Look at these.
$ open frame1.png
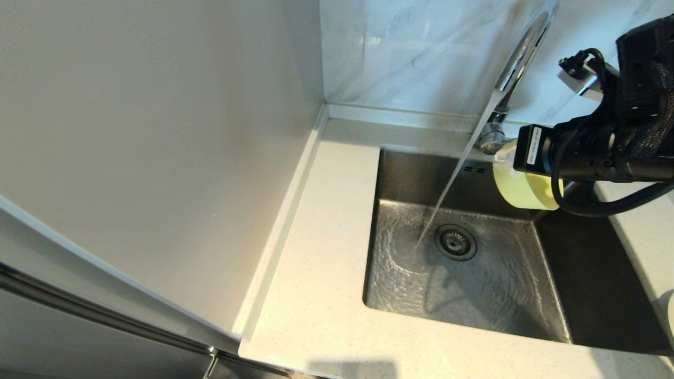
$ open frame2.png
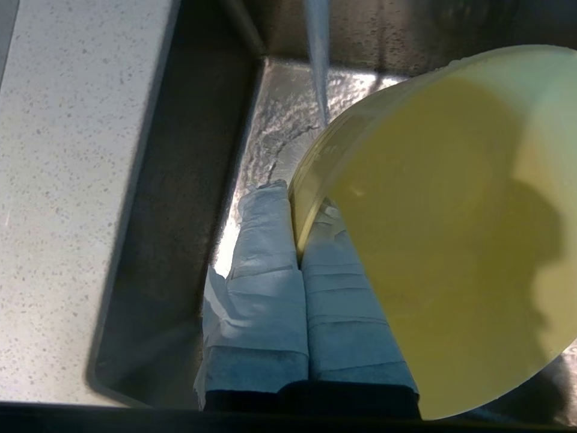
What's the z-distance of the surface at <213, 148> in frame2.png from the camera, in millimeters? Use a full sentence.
The scene depth at the surface at <213, 148> in frame2.png is 457 mm.
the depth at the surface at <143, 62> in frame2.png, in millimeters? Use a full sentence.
The camera is separated from the surface at <143, 62> in frame2.png by 316 mm.
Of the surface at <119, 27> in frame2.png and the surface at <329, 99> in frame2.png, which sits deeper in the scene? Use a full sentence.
Depth comparison of the surface at <119, 27> in frame2.png and the surface at <329, 99> in frame2.png: the farther is the surface at <329, 99> in frame2.png.
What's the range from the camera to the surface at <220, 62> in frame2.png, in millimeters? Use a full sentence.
Relative to the camera, the surface at <220, 62> in frame2.png sits at a depth of 420 mm.
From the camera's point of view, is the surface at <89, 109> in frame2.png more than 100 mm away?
Yes
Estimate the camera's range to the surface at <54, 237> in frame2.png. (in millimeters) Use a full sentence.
The camera's distance to the surface at <54, 237> in frame2.png comes out to 321 mm.
